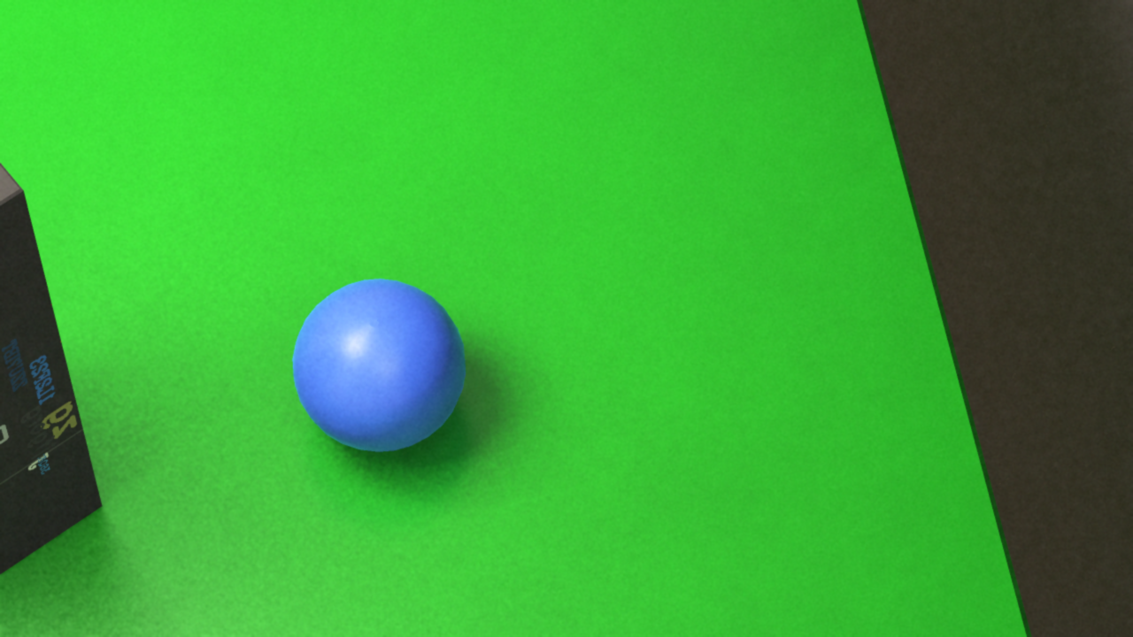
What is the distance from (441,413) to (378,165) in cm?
12.0

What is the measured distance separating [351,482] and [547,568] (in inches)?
2.85

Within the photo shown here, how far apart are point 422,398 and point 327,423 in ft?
0.110

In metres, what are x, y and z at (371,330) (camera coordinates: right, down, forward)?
(-0.063, 0.004, 1.450)

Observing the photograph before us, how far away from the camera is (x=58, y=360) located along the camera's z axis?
4.573 ft

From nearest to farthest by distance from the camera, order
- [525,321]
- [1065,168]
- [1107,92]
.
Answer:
[525,321]
[1107,92]
[1065,168]

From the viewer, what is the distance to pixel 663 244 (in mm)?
1529

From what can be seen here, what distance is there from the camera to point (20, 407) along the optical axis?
1400mm

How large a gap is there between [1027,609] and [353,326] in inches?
29.23

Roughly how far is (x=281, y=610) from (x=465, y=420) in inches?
3.59

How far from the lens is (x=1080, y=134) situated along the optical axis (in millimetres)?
1790

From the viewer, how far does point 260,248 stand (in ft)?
5.025

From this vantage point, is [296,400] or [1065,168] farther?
[1065,168]

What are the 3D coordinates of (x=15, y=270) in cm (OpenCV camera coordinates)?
(-16.4, -1.4, 133.7)

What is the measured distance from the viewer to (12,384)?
1.386 m

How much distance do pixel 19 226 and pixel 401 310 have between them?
0.174 metres

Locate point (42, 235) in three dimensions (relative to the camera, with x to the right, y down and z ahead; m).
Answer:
(-0.179, -0.028, 1.536)

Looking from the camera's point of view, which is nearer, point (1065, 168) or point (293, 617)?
point (293, 617)

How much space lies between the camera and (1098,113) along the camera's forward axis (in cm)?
174.6

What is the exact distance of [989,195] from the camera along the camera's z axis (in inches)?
79.77

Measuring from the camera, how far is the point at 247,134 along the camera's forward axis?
5.098 ft

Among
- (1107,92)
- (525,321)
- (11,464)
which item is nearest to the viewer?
(11,464)
